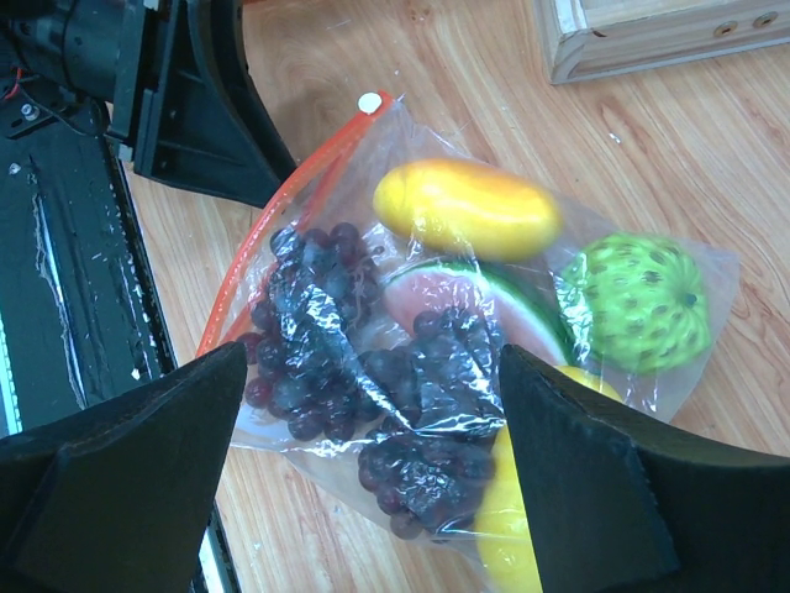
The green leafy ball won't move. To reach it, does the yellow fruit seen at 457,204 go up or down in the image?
Down
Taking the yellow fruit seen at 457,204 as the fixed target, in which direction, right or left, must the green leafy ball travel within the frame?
Left
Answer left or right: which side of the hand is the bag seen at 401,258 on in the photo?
Right
